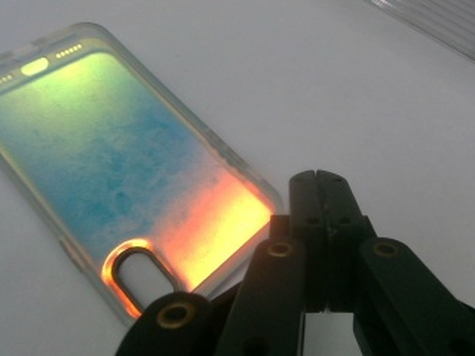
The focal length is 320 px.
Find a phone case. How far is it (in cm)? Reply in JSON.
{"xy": [143, 189], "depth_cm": 14.0}
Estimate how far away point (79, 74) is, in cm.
16.1
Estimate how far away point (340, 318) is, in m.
0.129
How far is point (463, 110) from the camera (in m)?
0.195
